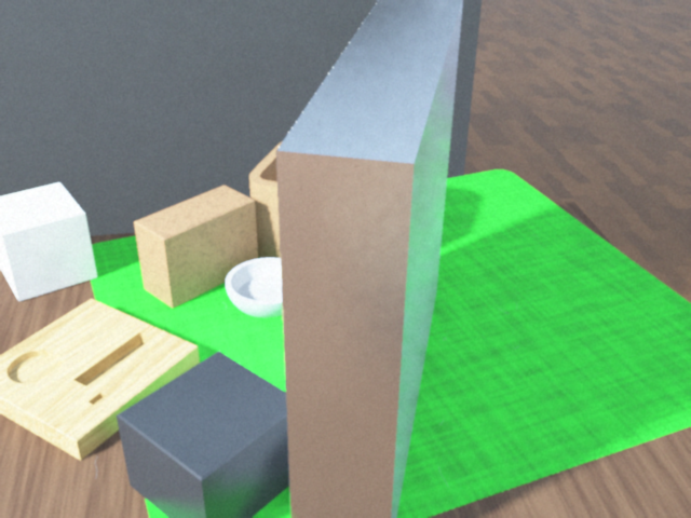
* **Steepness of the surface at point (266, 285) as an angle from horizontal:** 0 deg
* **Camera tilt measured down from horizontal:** 32 deg
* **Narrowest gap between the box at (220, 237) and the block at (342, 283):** 82 mm
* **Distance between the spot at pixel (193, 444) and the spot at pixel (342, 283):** 119 mm
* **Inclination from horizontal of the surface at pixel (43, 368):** 0 deg
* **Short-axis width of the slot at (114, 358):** 11 mm
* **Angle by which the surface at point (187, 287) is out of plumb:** 0 deg
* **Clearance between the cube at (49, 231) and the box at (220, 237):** 37 mm
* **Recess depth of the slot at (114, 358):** 8 mm
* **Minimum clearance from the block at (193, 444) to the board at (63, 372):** 33 mm
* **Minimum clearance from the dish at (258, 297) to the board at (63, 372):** 48 mm
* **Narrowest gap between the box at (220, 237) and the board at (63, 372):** 32 mm
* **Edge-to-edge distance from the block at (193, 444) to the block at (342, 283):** 4 mm
